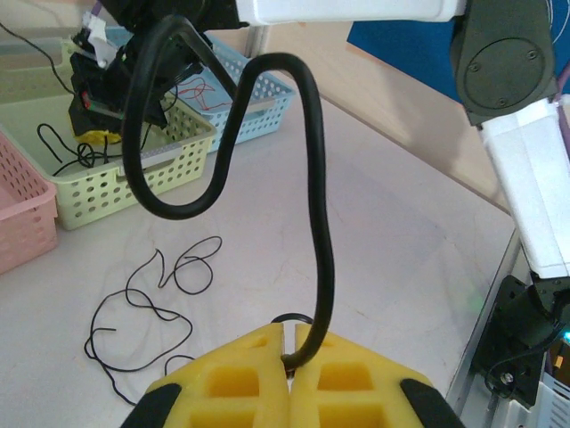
relative depth the pale green basket at (116, 192) wrt the spot at (53, 284) ... 5.3 cm
the spot at (94, 86) depth from viewpoint ... 36.0 cm
larger camera distance the spot at (425, 358) or the spot at (45, 222) ... The spot at (425, 358)
depth to the spot at (415, 146) ... 75.7 cm
the spot at (515, 77) vs the spot at (160, 123) closest ... The spot at (515, 77)
distance between the spot at (45, 222) and the spot at (53, 284) ... 6.2 cm
